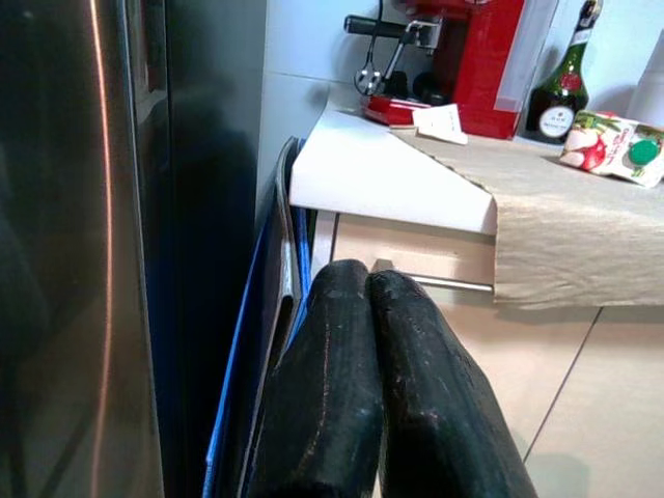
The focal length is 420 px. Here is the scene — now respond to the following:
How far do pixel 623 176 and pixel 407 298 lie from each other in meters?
0.55

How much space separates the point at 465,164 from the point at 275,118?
0.53 metres

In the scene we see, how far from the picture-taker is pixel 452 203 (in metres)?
0.36

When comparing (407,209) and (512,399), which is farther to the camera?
(512,399)

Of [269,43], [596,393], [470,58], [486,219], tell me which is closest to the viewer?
[486,219]

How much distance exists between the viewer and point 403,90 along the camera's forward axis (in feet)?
2.41

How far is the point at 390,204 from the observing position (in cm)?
36.4

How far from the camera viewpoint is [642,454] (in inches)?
20.25

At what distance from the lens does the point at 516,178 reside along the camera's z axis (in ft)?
1.40

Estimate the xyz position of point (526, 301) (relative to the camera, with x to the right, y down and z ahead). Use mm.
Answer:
(176, 52, 379)

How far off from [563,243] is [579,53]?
0.55 metres

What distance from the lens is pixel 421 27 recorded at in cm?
65.1

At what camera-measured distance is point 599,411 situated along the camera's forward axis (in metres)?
0.49

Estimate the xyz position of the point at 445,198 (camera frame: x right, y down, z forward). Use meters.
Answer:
(0.097, -0.039, 0.359)

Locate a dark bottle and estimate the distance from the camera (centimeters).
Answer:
[568,78], 73.2 centimeters

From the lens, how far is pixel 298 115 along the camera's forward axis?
0.88 meters

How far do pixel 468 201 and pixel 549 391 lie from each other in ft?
0.88

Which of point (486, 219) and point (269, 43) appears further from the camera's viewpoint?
point (269, 43)
